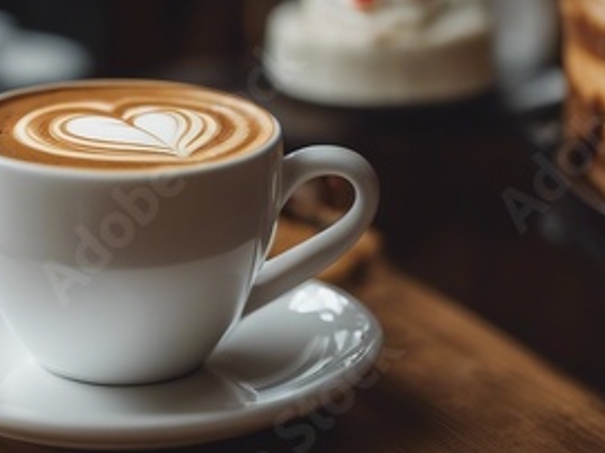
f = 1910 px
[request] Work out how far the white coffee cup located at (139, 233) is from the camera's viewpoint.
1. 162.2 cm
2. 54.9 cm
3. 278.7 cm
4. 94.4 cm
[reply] 2. 54.9 cm
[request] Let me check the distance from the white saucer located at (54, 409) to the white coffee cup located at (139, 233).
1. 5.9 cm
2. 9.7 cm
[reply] 1. 5.9 cm
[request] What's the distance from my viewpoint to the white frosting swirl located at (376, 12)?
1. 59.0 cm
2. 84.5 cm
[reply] 2. 84.5 cm
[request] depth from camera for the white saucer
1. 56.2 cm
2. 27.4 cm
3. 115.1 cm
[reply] 1. 56.2 cm
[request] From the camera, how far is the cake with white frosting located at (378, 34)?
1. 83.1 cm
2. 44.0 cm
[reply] 1. 83.1 cm
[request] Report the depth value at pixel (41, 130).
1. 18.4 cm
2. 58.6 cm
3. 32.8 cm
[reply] 2. 58.6 cm
